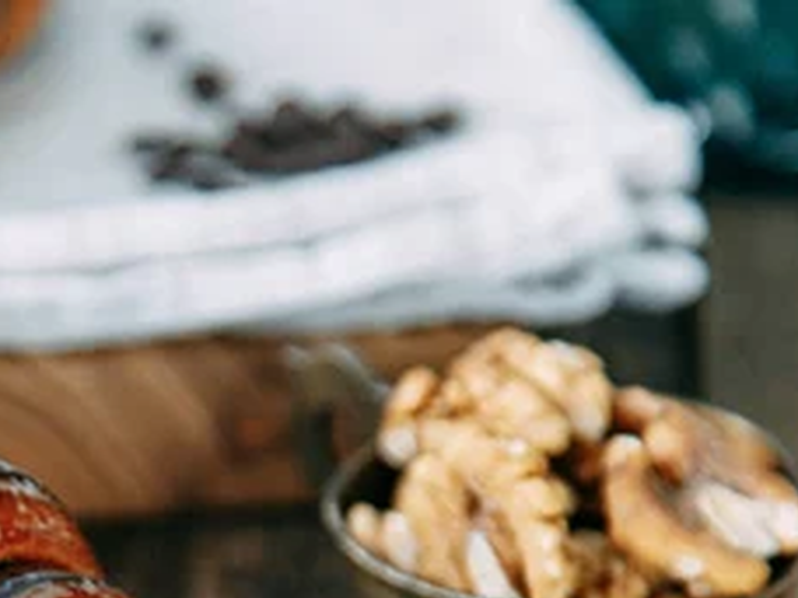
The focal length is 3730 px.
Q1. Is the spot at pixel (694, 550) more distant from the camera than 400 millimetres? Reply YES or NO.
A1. YES

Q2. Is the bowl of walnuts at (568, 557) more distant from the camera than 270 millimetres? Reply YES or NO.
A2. YES

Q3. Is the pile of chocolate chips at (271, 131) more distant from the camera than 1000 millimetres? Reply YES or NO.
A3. NO

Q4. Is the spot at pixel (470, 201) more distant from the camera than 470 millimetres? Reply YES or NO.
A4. YES

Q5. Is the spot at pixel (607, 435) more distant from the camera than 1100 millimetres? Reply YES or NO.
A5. NO

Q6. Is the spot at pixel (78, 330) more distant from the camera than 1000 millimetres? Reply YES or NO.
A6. NO

